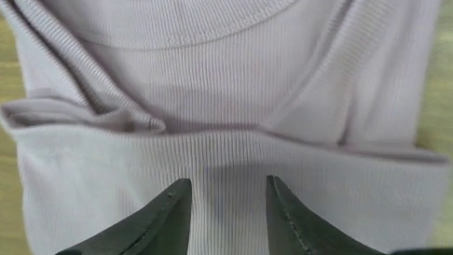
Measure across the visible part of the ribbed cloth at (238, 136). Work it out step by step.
Physical span ~ 19.0 cm
Endpoints: (11, 136), (415, 136)
Span in pixels = 415 - 11 = 404 px
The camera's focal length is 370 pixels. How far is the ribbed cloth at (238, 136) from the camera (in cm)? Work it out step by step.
Depth = focal length * physical span / span in pixels = 370 * 19.0 / 404 = 17.4 cm
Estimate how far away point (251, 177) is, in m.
0.17
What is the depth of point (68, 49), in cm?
17.9
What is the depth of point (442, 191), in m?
0.15
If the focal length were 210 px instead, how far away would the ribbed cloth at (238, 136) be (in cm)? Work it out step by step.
Depth = focal length * physical span / span in pixels = 210 * 19.0 / 404 = 9.9 cm
